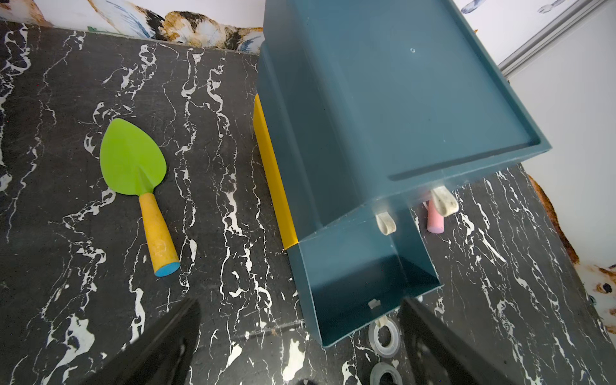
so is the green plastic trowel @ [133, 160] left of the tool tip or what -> yes
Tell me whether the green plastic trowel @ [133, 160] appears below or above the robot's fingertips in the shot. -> above
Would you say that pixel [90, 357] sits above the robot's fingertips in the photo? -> no
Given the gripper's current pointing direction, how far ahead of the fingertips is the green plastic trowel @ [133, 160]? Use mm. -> 213 millimetres
